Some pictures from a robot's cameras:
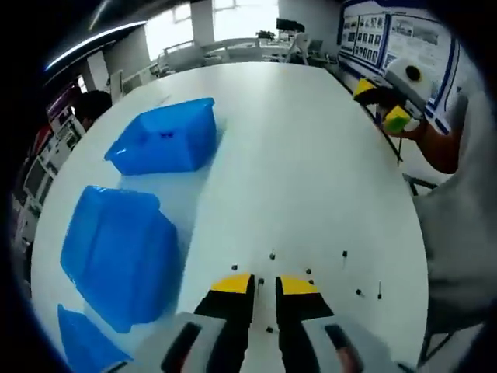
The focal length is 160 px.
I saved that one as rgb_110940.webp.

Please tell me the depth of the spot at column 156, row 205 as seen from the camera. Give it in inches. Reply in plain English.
I'd say 4.4 in.
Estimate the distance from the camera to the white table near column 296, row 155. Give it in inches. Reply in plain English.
Approximately 8.2 in.
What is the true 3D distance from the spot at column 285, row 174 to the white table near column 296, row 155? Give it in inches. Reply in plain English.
Close to 1.5 in.
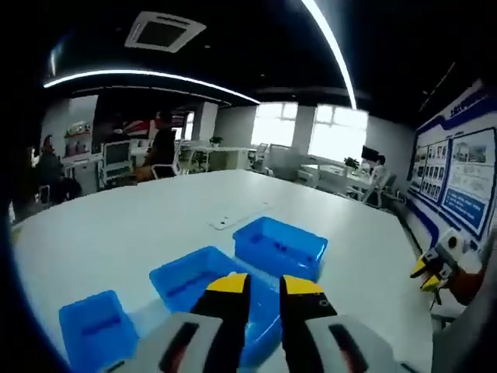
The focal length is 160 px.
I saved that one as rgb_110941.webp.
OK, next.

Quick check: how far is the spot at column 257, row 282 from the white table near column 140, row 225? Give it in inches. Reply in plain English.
It comes to 13.9 in.
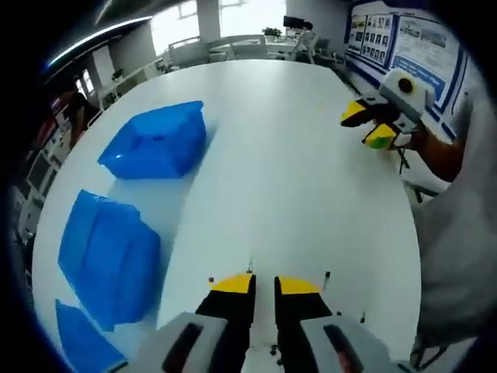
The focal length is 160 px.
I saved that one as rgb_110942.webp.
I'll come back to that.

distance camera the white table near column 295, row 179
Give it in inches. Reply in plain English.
Roughly 7.4 in from the viewpoint.
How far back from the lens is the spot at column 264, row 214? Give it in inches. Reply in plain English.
About 6.5 in.
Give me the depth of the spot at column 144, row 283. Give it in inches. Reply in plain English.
4.6 in or so.
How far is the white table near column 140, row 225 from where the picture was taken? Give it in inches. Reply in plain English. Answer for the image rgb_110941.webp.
Somewhere near 13.7 in.
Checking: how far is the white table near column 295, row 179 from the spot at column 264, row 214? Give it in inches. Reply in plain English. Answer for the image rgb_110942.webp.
Roughly 2.3 in in a straight line.
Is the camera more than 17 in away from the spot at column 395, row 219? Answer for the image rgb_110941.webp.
yes
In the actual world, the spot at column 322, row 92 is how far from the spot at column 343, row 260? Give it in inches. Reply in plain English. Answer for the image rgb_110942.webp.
15.7 in or so.
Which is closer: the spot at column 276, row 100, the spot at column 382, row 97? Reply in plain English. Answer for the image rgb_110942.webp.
I'd say the spot at column 382, row 97.
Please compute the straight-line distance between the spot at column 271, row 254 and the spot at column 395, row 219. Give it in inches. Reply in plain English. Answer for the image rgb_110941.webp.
Around 31.6 in.
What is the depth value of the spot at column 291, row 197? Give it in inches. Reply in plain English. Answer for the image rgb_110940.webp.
6.9 in, roughly.
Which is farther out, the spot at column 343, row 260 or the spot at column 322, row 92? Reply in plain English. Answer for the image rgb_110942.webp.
The spot at column 322, row 92.
